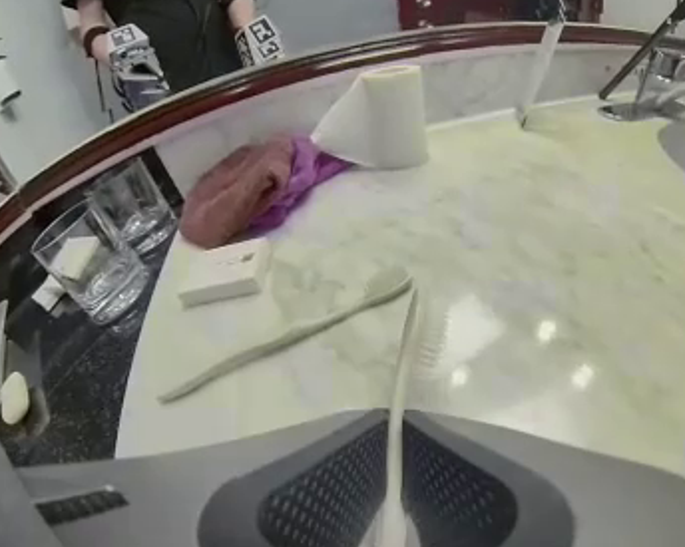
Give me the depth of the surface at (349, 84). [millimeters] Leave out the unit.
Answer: 336
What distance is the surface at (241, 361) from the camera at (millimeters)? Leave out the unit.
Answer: 192
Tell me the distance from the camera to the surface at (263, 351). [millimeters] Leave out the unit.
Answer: 193
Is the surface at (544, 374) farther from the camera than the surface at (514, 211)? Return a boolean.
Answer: false
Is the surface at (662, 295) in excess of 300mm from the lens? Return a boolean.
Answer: false
